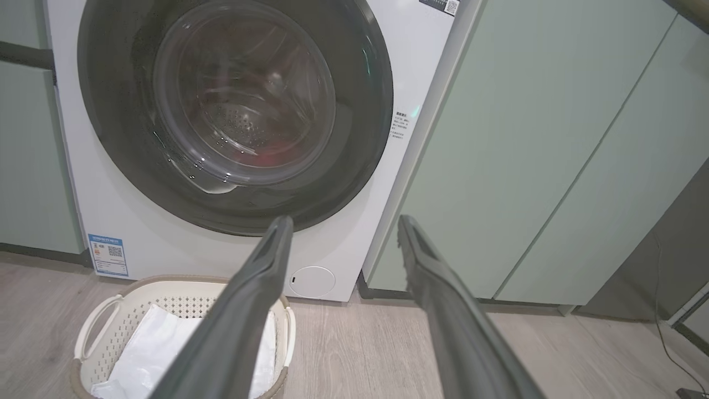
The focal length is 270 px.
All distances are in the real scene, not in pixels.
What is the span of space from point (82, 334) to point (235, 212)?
0.930 feet

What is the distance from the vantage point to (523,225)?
0.698 meters

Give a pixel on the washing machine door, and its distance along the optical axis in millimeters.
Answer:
(355, 138), 481 millimeters

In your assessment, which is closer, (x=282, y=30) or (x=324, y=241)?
(x=282, y=30)

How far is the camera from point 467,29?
454mm

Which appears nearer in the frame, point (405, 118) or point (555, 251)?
point (405, 118)

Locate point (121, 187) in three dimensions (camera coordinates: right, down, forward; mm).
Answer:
(-440, -5, 505)

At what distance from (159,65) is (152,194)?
223mm

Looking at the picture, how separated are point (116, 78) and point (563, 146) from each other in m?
0.861

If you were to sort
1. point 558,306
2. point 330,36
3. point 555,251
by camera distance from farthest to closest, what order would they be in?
1. point 558,306
2. point 555,251
3. point 330,36

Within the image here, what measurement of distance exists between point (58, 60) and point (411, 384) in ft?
2.928

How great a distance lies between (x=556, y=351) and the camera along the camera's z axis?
819 mm

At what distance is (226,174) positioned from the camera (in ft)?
1.763

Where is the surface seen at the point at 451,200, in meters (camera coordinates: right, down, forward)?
(0.224, 0.024, 0.620)

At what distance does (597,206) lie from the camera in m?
0.711

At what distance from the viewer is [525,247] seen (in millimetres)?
740

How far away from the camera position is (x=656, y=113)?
23.53 inches

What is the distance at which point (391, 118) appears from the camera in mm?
465
